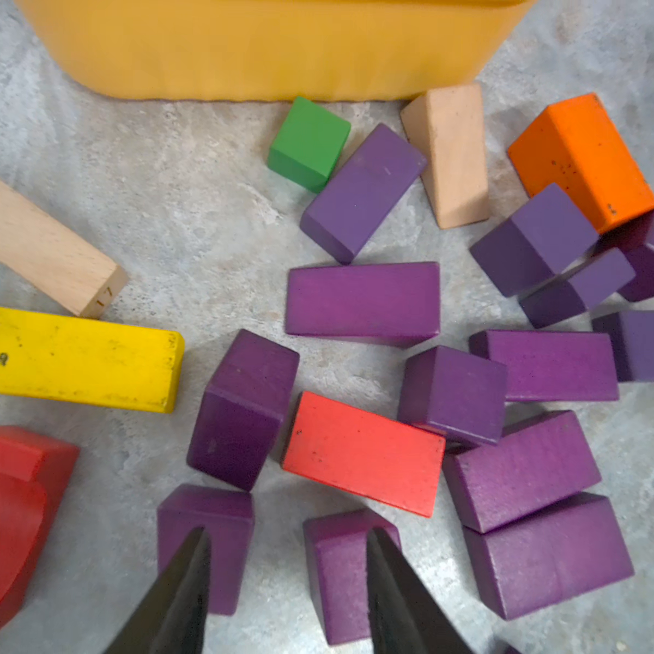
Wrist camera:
- Relative to the yellow storage bin at pixel (135, 48), is steering to the left a move away from or toward it?
(A) away from
(B) toward
- (B)
- Sliding the camera sideways to get the yellow storage bin at pixel (135, 48) out of the shot quickest, which way should it move, left or right?
(A) left
(B) right
- (B)
